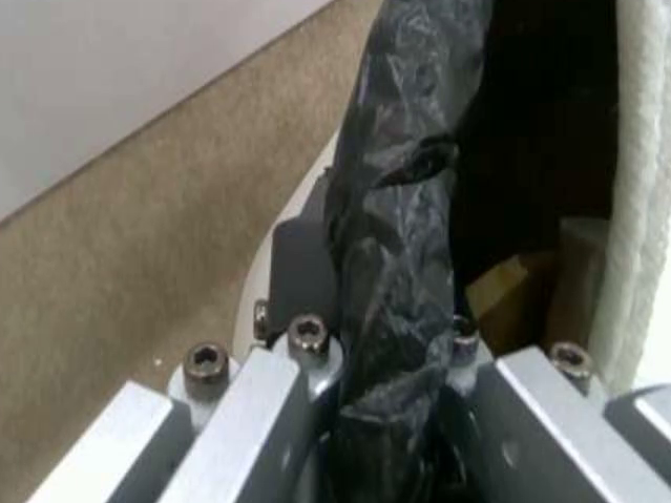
Operator: Which of point <38, 59> and point <112, 105> is at the greater distance from the camera?
Robot: point <112, 105>
Operator: For this image, determine the depth of point <107, 185>. Report lengths in inches. No need to be exact.
Robot: 16
Operator: Depth reading at point <293, 130> in inches? No need to be exact.
Robot: 19
Operator: Check which of point <308, 104> and point <109, 63> is farther from the camera.
Robot: point <308, 104>
Operator: distance camera point <335, 62>
Report lengths in inches. No need to be exact.
Robot: 21
Operator: Taking depth into account, what's the distance between point <38, 59> and point <107, 185> in inches? No need to be exact.
Robot: 4
